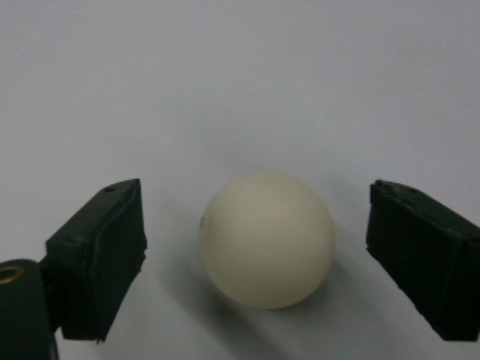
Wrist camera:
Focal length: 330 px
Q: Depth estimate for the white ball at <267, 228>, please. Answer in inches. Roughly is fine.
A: about 3in
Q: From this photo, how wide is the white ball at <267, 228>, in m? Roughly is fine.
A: about 0.04m
